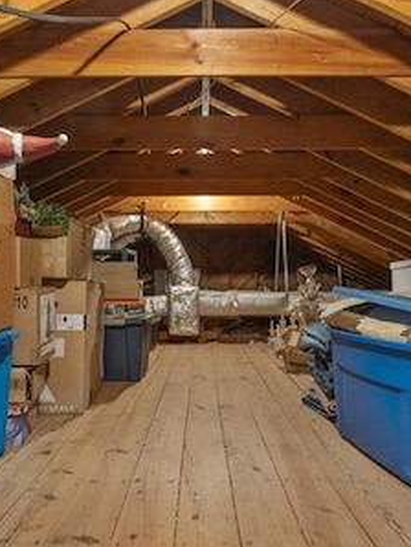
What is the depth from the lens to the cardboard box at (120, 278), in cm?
394.3
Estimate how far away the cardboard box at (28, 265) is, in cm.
256.9
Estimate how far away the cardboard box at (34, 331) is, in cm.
239.3
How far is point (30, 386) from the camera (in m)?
2.31
